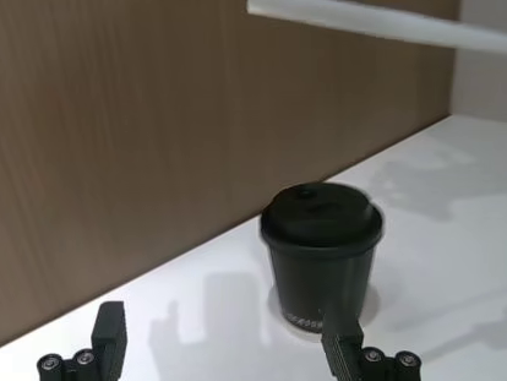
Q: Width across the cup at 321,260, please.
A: 3.1 in
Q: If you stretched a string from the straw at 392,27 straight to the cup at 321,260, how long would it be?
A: 6.8 in
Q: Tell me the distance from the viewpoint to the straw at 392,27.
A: 6.7 in
